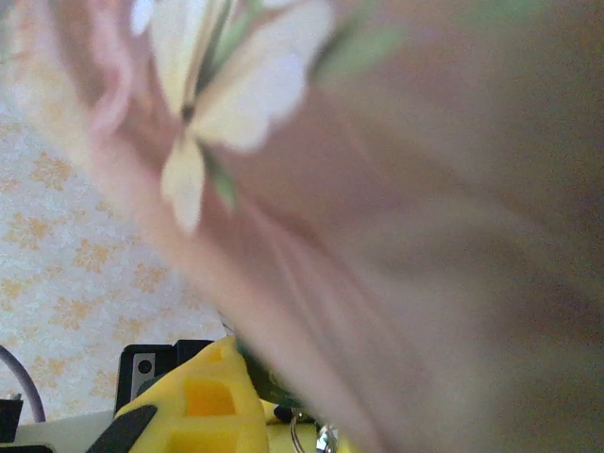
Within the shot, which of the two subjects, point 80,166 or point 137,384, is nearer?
point 137,384

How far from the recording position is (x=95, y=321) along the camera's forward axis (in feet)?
1.963

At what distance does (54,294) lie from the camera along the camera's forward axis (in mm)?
562

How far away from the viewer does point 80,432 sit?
0.473 ft

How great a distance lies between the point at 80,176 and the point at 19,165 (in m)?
0.076

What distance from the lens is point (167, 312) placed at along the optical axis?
2.182ft

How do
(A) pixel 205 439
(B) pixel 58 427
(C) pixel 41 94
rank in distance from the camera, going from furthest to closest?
(C) pixel 41 94, (B) pixel 58 427, (A) pixel 205 439

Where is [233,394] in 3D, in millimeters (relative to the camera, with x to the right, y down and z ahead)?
(-14, 32, 69)

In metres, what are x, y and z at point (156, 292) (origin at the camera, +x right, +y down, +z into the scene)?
(-0.265, 0.121, 0.650)

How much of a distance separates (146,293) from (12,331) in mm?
189

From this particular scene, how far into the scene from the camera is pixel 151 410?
0.062m

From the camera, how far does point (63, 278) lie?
567 mm

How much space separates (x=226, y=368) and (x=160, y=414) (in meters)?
0.019

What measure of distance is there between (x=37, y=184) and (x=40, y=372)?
287 mm

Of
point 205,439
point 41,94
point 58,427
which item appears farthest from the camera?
point 41,94

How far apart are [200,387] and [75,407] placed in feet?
2.248

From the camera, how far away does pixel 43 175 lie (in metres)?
0.539

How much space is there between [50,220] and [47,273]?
0.081m

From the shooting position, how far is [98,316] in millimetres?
600

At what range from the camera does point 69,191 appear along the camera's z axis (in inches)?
22.05

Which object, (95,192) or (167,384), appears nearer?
(167,384)

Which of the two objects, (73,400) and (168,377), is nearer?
(168,377)

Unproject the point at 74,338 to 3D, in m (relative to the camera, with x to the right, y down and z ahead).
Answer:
(-0.370, 0.183, 0.583)
